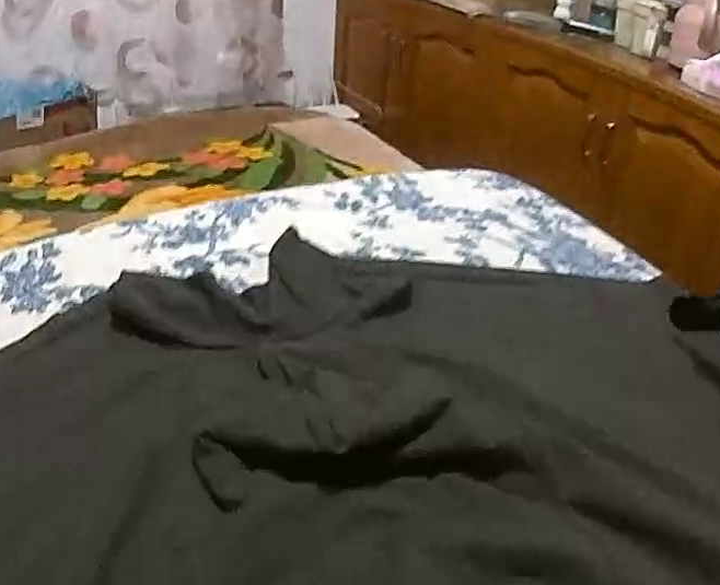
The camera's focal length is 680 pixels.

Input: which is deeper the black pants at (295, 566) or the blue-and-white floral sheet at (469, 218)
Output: the blue-and-white floral sheet
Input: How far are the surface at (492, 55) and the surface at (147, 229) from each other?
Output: 1.516 m
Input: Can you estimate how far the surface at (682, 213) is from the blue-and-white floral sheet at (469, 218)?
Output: 1.085 m
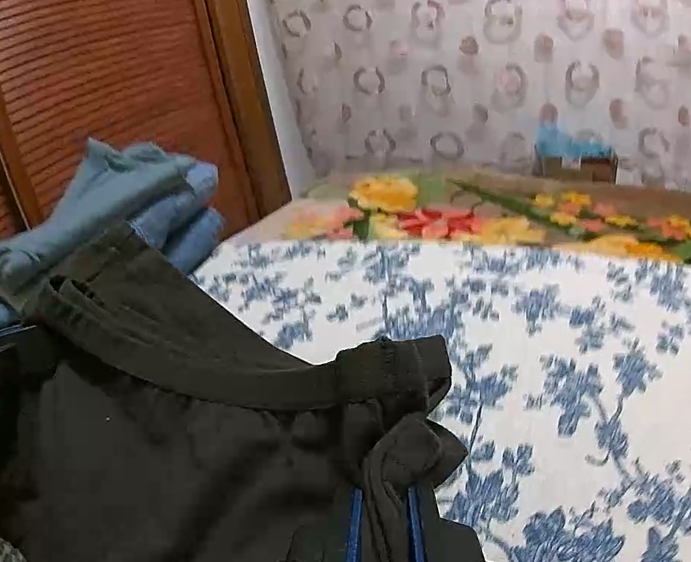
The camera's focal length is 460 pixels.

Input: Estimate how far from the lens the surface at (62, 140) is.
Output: 0.878 m
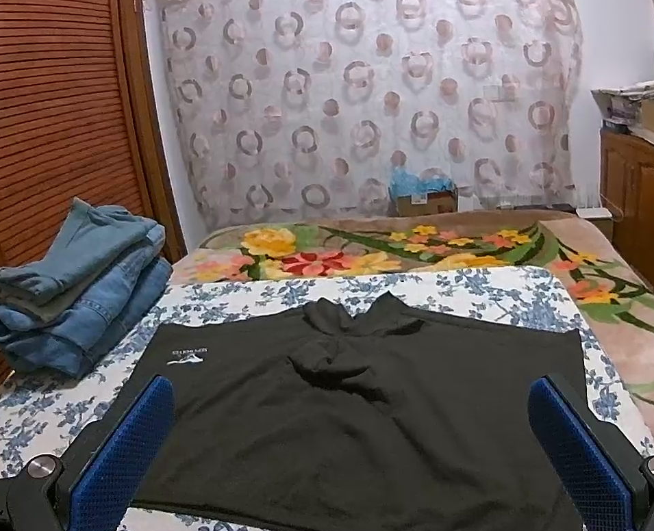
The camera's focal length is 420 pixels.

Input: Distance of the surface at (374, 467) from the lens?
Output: 0.243 m
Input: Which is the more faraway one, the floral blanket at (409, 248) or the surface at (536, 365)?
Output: the floral blanket at (409, 248)
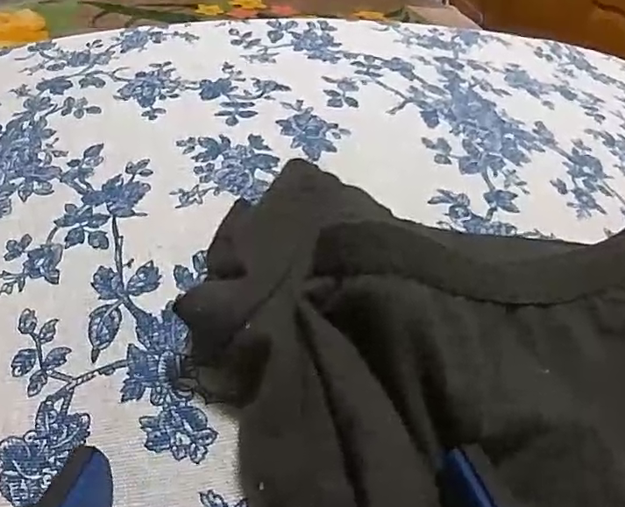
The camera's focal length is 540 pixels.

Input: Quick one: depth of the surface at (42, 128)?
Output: 0.223 m
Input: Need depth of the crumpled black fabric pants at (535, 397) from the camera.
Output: 0.121 m
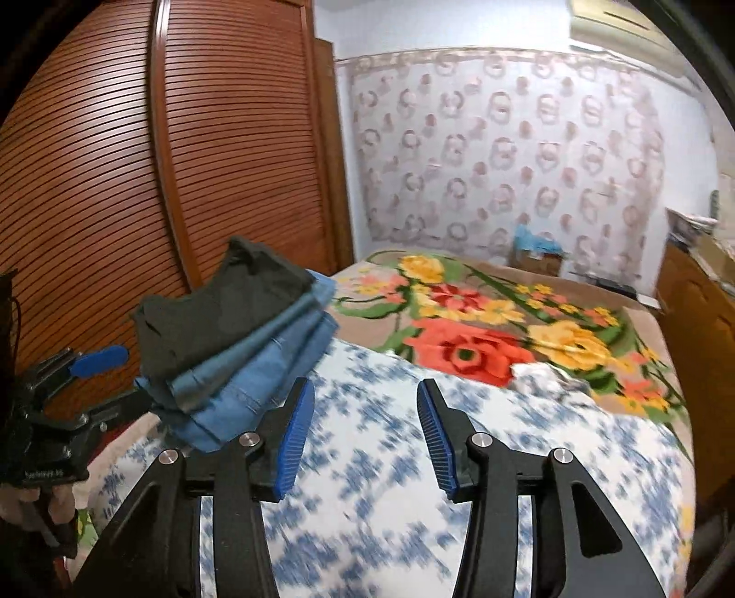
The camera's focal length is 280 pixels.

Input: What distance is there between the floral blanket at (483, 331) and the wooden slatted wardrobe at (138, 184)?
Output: 1.151 m
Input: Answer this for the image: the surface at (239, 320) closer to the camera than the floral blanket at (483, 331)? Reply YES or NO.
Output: YES
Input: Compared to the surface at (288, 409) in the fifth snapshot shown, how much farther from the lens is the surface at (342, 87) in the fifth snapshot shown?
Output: 1.622 m
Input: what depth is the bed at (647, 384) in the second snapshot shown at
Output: 0.219 m
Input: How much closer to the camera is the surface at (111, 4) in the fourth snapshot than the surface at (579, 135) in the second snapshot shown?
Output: 0.622 m
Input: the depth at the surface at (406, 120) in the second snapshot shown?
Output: 2.087 m
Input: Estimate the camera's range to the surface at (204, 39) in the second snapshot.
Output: 1.214 m
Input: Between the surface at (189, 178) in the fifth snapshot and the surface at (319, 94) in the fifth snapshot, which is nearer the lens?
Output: the surface at (189, 178) in the fifth snapshot
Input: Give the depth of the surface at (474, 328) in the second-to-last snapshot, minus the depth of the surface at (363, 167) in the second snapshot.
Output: -2.176 m
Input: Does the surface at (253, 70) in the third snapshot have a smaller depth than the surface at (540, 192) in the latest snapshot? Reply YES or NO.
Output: NO
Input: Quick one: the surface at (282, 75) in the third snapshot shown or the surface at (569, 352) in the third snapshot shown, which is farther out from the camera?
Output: the surface at (282, 75) in the third snapshot shown
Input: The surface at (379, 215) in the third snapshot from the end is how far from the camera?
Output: 2.251 m
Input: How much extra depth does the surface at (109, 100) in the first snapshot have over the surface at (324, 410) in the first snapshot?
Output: 1.697 m
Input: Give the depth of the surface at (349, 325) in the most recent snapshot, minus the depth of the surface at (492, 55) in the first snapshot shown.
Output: -0.795 m
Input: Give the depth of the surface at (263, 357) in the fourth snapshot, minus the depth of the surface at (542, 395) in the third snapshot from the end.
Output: 0.028 m
